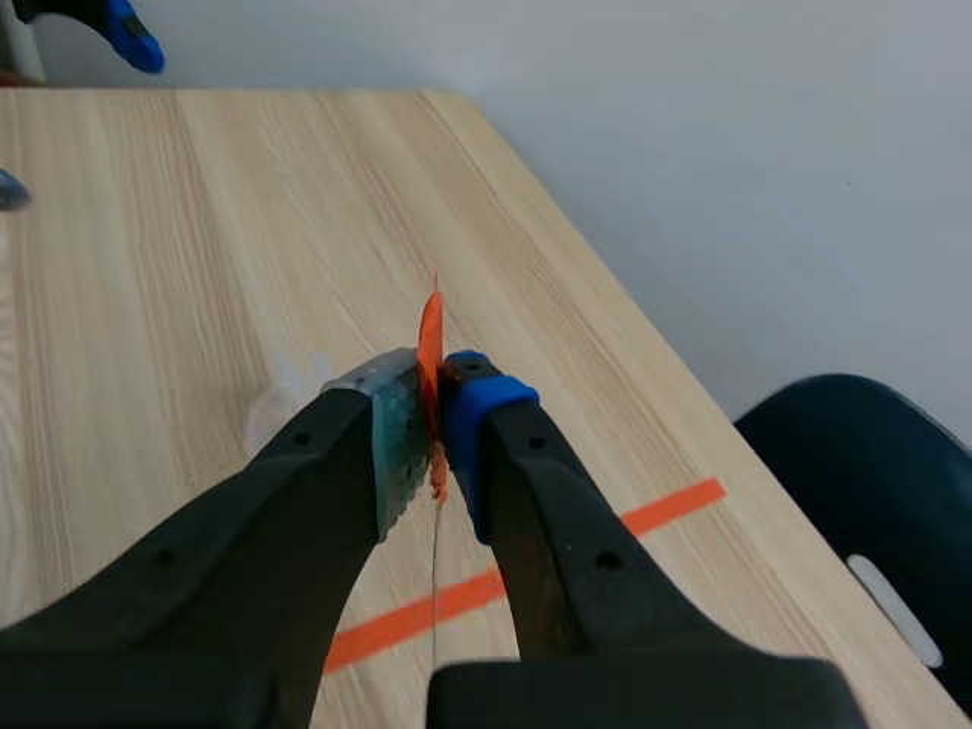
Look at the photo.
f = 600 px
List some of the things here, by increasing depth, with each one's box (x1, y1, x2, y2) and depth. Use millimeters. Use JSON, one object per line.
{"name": "orange tape strip", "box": [323, 478, 724, 673], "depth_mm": 381}
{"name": "clear plastic bag", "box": [243, 355, 333, 460], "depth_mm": 477}
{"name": "black chair", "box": [737, 375, 972, 715], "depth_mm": 555}

